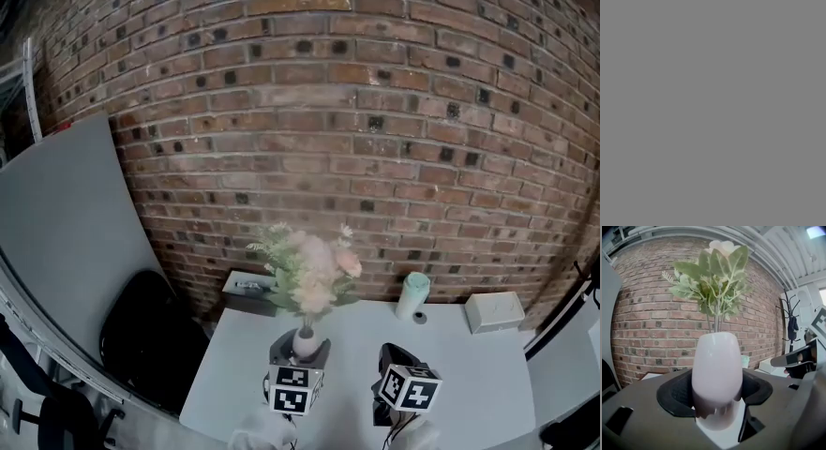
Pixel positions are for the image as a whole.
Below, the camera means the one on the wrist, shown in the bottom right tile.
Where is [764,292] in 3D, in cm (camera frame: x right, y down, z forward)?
(68.7, -61.0, 66.2)

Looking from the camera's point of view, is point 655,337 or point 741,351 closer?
point 655,337

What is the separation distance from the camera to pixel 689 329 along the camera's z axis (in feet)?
1.288

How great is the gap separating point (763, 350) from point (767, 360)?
11.5 cm

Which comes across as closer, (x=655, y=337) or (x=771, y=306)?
(x=655, y=337)

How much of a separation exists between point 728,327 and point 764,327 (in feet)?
1.591

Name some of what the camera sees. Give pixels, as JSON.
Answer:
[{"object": "flowers", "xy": [714, 272]}]

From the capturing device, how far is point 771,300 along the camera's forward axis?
28.53 inches

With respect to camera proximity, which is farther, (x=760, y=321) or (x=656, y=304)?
(x=760, y=321)

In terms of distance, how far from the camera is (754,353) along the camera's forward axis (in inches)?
23.36

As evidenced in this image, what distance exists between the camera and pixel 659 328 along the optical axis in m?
0.332

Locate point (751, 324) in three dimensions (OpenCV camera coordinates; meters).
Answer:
(0.344, -0.124, 0.562)

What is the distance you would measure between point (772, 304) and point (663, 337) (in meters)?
1.346

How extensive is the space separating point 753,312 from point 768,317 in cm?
32.6

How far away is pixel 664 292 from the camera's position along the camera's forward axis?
32.4 cm

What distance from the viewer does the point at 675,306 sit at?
0.356 m

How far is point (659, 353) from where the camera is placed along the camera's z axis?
334 mm

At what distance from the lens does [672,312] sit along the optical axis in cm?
35.3
